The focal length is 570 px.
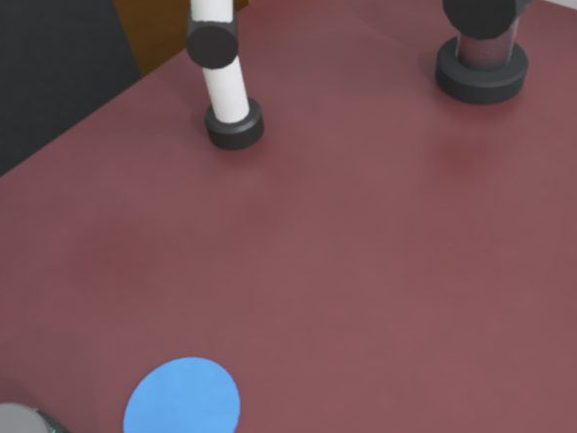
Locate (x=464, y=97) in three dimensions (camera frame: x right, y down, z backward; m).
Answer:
(0.219, -0.149, -0.690)

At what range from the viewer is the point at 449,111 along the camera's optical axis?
692 millimetres

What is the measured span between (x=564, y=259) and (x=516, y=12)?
0.265 meters

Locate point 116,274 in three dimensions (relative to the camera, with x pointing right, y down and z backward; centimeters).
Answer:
(-17.4, 5.9, -59.4)

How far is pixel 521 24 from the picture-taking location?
0.791m

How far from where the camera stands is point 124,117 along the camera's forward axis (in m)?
0.749

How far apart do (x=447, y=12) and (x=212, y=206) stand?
0.347 metres

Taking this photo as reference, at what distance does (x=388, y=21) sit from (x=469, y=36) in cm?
21.7

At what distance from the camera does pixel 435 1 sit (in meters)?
0.848

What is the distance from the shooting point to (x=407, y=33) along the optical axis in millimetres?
804

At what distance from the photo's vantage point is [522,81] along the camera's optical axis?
683 millimetres

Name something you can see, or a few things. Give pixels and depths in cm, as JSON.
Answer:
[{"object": "coaster", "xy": [181, 415], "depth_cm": 48.9}]

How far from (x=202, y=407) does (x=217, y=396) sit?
0.015 m

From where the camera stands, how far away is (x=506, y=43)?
650 mm

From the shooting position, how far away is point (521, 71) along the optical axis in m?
0.673
